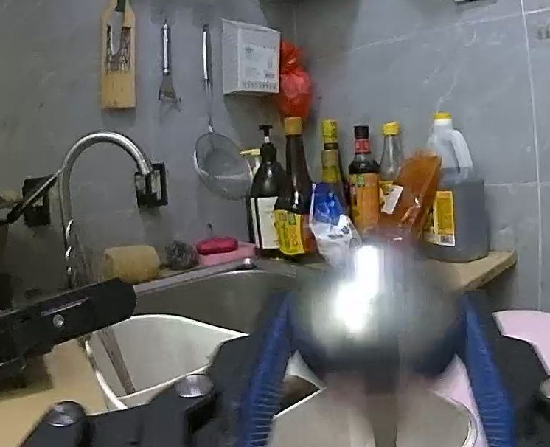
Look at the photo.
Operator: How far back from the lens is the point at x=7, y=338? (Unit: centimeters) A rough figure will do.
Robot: About 13 cm
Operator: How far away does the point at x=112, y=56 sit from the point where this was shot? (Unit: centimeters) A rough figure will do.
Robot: About 79 cm
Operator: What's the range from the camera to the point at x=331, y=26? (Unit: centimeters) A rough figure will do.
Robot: About 97 cm
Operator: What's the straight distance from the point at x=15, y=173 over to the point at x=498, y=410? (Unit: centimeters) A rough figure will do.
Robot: About 82 cm
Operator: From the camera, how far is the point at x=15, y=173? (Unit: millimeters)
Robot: About 709 mm
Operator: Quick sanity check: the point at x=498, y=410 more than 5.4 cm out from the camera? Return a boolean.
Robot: True
